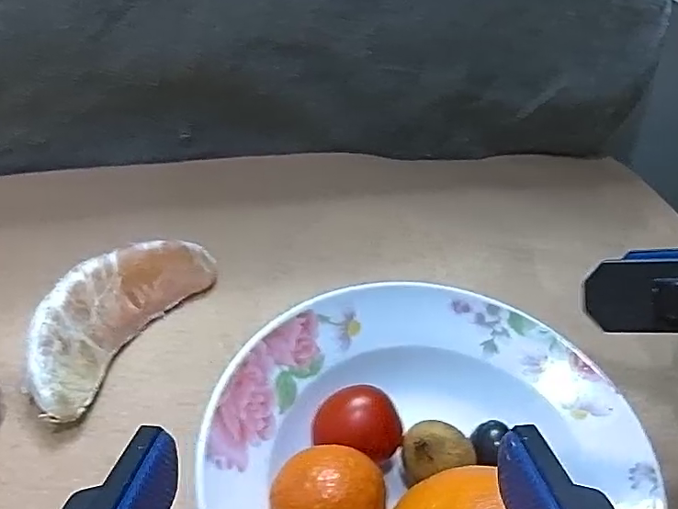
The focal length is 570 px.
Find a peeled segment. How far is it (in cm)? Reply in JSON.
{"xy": [102, 324], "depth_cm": 21.4}
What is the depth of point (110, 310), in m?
0.219
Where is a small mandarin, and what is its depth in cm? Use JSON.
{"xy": [327, 503], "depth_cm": 15.8}
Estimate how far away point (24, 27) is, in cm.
22.5
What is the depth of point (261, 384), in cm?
20.2
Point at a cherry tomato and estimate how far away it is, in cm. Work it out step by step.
Pixel: (356, 421)
Edges: (318, 408), (403, 433)
Span in pixels = √((403 - 318)² + (433 - 408)²) = 89 px
Real span ≈ 3.1 cm
Depth = focal length × real span / span in pixels = 570 × 3.1 / 89 = 19.9 cm
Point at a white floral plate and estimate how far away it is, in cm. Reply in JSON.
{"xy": [258, 402], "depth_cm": 19.7}
